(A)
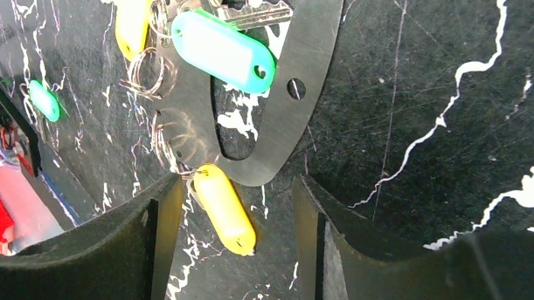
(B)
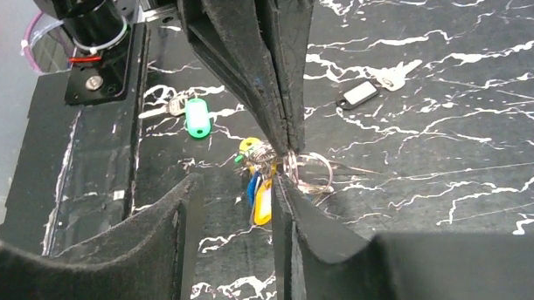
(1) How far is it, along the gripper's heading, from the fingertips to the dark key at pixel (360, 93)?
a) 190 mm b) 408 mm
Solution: a
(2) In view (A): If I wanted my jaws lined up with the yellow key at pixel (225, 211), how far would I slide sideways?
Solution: left: 7 mm
